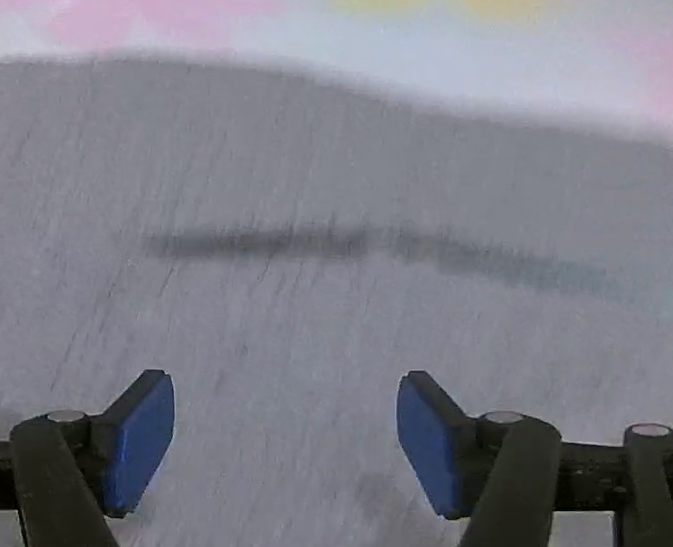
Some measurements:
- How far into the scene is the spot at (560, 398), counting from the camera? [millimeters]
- 309 millimeters.
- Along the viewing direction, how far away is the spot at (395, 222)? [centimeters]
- 36.3 centimeters.
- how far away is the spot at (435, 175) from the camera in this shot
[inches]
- 15.8 inches.
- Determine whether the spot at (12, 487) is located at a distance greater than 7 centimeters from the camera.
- Yes.
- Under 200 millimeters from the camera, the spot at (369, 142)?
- No.
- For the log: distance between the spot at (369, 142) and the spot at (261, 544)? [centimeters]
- 25.1 centimeters.
